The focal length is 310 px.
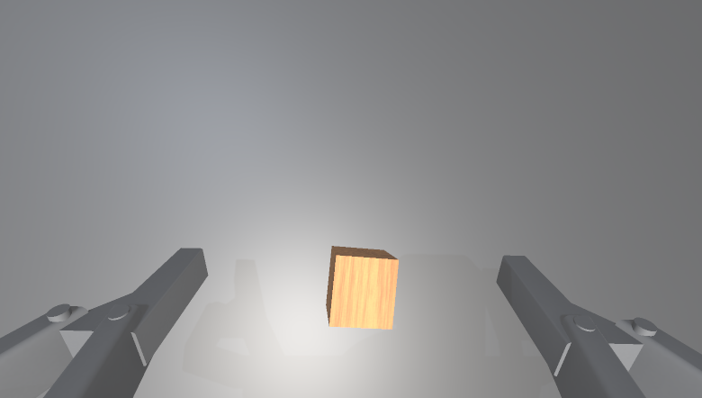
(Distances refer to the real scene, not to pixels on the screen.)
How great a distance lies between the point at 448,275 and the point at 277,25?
0.494ft

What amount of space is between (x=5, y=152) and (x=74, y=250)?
0.05 metres

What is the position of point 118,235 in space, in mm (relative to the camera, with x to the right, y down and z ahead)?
(-105, 16, 141)

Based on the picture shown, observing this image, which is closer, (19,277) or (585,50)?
(19,277)

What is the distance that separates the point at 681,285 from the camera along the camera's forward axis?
180mm

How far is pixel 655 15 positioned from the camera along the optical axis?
0.585 ft

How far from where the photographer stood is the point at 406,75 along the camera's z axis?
0.522ft

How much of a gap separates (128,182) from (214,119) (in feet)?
0.16

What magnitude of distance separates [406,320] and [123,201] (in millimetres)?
145

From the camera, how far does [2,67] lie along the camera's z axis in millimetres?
136

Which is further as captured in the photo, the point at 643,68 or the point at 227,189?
the point at 643,68

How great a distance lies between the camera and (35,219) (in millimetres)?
137

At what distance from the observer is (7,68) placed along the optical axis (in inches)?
5.35

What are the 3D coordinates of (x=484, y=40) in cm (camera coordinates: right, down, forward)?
(7.0, -8.4, 16.5)

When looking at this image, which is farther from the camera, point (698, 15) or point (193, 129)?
point (698, 15)

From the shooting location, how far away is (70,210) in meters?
0.14

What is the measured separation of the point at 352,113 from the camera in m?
0.15

